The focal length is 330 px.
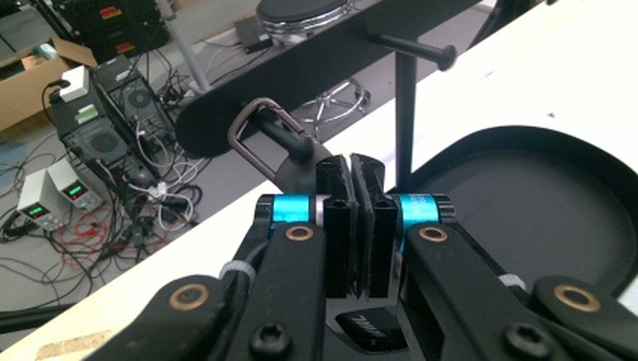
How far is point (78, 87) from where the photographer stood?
1.24 meters

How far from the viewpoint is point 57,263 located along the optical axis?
4.063 feet

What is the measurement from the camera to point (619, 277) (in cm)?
22.6

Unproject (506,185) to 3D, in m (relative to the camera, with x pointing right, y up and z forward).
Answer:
(0.168, -0.005, 0.291)

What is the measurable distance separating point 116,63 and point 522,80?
5.179ft

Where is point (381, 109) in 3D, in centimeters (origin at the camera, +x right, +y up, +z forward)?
(8.0, 9.3, 42.3)

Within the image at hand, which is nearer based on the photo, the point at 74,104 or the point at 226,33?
the point at 74,104

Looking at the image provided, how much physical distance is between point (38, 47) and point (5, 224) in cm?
111.9

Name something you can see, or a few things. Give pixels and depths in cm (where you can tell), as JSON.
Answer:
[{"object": "peg", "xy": [417, 48], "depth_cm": 13.0}, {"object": "upright post", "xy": [405, 113], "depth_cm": 20.3}, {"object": "metal carabiner", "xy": [264, 131]}]

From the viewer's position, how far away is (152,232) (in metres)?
1.21

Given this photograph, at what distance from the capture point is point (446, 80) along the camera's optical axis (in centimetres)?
41.7

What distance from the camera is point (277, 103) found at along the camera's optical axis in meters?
0.13

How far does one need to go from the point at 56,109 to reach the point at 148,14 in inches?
50.48

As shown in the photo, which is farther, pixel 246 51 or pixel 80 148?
pixel 246 51

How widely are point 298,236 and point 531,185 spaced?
0.29m

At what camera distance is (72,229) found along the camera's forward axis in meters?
1.34

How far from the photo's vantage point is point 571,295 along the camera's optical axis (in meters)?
0.06

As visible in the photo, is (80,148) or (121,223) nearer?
(80,148)
